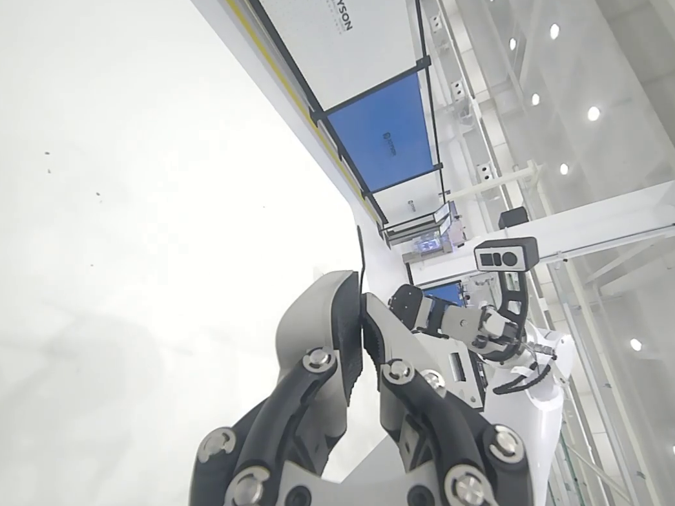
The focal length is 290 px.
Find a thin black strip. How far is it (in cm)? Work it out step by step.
Position in the image: (423, 62)
Edge pixels: (322, 117), (429, 59)
Apparent size = √((429 − 322)² + (117 − 59)²) = 122 px
Real size ≈ 79.4 cm
Depth = focal length × real size / apparent size = 290 × 79.4 / 122 = 188.7 cm
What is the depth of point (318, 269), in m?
0.502
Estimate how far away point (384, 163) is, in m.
2.602
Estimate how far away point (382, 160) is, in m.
2.572
